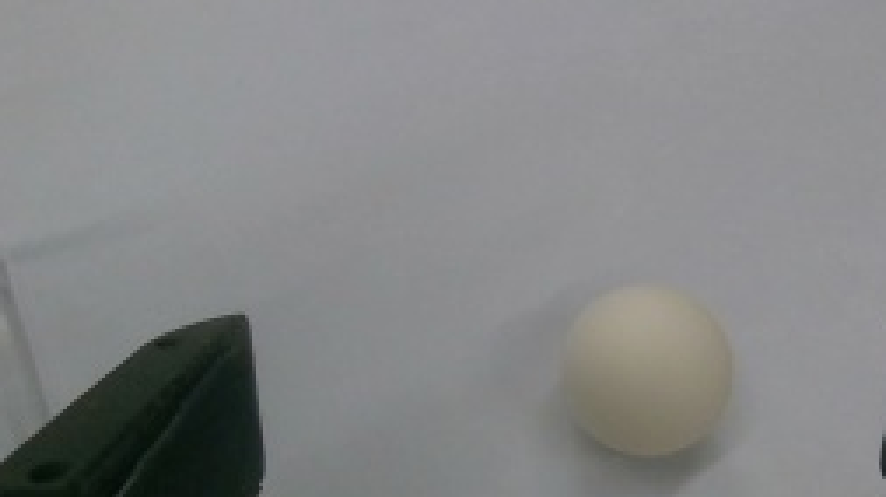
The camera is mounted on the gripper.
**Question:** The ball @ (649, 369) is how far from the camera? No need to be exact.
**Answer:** 0.16 metres

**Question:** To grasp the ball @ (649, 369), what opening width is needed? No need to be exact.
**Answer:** 0.04 metres

